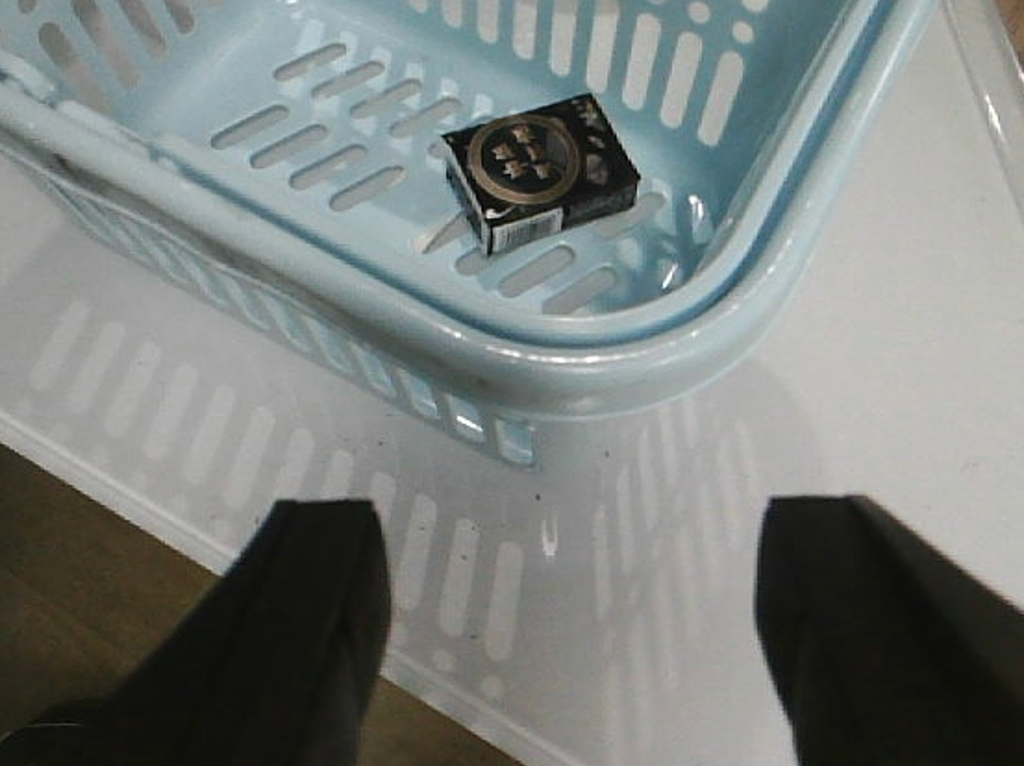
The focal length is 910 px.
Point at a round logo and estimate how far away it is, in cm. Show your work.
Position in the image: (523, 158)
Edges: (469, 160), (578, 160)
Size in pixels = 578 - 469 = 109 px
Physical size: about 4.8 cm
Depth = focal length * physical size / size in pixels = 910 * 4.8 / 109 = 40.1 cm
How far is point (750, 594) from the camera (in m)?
0.351
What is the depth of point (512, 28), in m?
0.422
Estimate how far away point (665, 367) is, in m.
0.191
